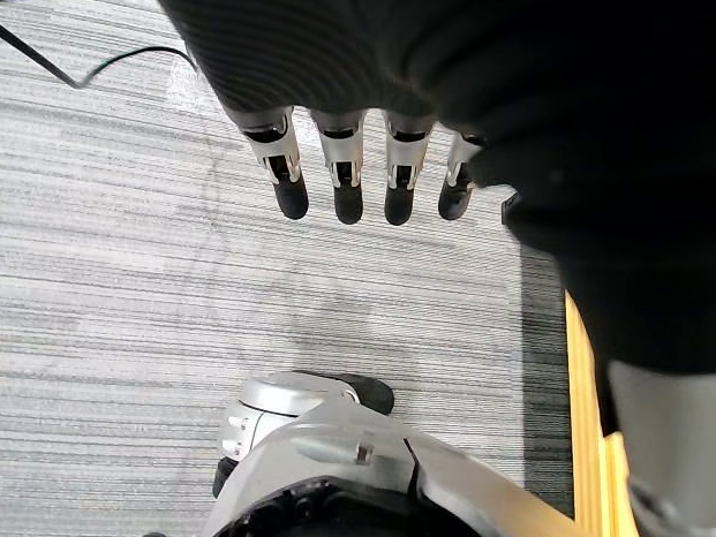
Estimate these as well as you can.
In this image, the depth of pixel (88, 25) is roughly 643 mm.
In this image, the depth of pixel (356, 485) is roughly 113 mm.
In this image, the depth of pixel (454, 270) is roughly 668 mm.
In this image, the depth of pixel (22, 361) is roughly 496 mm.
